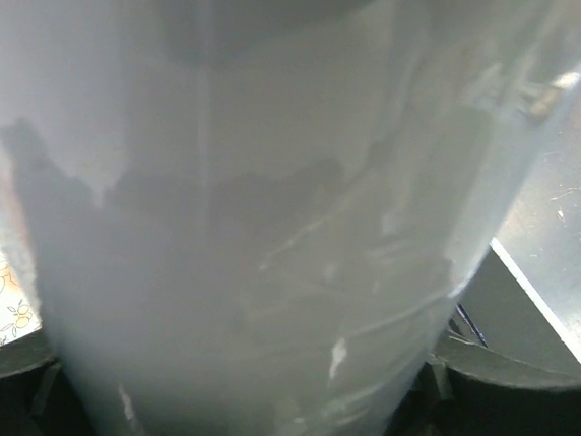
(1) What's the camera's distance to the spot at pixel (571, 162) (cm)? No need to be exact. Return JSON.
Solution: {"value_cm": 46}
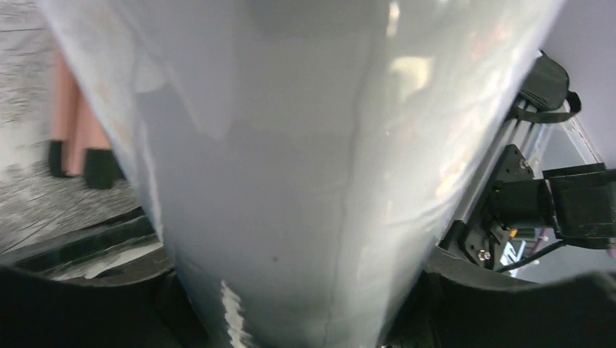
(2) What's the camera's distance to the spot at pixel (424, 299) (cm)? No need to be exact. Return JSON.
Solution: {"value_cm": 8}
